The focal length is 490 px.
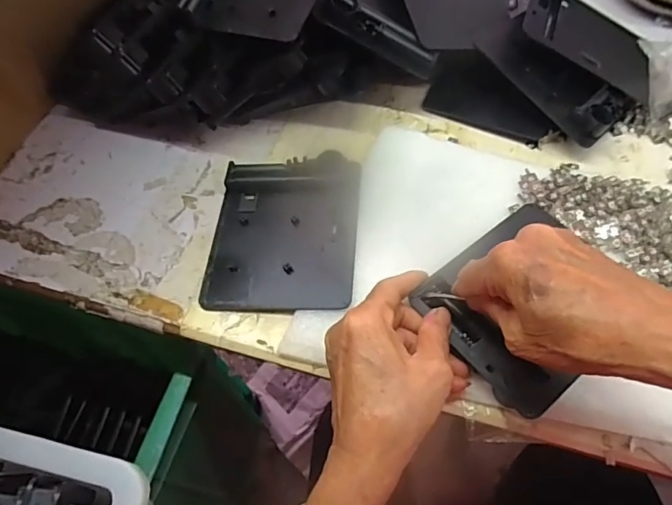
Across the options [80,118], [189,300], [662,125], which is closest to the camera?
[189,300]

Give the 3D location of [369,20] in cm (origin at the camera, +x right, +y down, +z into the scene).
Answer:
(2.8, -18.6, 39.0)

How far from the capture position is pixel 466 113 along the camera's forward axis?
437 mm

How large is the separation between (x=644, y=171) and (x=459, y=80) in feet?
0.583

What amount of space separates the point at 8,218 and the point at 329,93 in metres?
0.275

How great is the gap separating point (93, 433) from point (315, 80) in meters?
0.416

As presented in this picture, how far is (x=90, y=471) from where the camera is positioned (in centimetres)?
29.3

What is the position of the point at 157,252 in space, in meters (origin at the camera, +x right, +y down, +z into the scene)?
(-0.135, 0.000, 0.383)

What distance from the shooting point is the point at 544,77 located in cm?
40.8

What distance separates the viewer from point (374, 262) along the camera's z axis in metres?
0.357

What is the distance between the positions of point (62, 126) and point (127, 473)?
0.312 m

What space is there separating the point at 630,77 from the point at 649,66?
0.026 metres

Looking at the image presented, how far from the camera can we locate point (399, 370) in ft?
0.859

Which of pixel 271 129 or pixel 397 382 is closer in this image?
pixel 397 382

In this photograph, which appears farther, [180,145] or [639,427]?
[180,145]

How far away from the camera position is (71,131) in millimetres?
449

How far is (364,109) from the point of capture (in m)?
0.448

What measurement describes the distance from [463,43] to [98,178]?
0.328 m

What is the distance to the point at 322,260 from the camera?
0.360 metres

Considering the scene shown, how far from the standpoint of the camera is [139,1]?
431 millimetres

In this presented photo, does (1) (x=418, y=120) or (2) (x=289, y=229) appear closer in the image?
(2) (x=289, y=229)

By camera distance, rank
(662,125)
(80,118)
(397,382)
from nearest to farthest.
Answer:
(397,382) < (662,125) < (80,118)

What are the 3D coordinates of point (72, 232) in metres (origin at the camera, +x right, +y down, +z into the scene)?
(-0.205, -0.015, 0.397)
